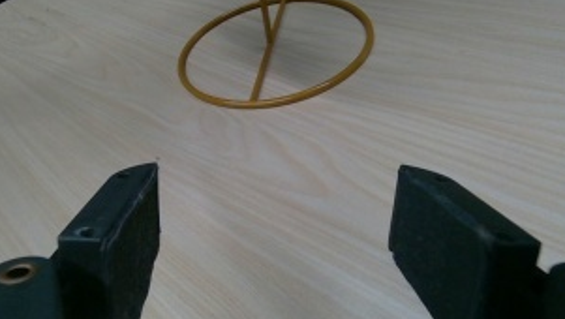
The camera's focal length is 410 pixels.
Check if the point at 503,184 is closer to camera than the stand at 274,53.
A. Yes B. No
A. Yes
